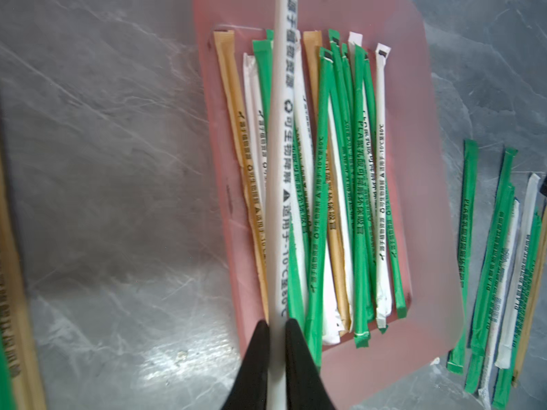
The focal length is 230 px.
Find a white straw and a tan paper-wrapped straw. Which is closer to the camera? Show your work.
White straw: pixel (503, 362), depth ≈ 26.5 cm
Tan paper-wrapped straw: pixel (17, 320), depth ≈ 12.4 cm
Depths: 12.4 < 26.5
Closer: tan paper-wrapped straw
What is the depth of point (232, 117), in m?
0.17
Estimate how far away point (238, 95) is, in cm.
17.0
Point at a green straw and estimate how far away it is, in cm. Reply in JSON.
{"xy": [471, 152], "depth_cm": 26.7}
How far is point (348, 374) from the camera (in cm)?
18.0
